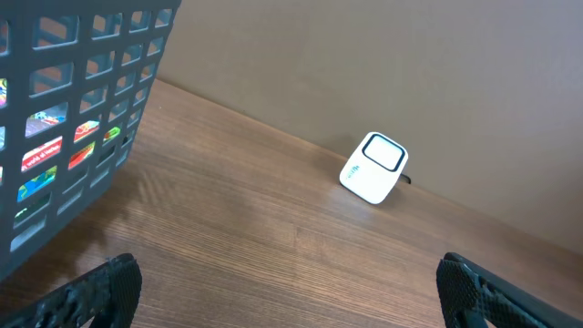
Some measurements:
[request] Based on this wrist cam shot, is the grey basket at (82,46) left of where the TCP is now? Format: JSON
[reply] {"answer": true}
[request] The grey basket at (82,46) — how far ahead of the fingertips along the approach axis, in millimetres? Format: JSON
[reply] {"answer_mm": 86}
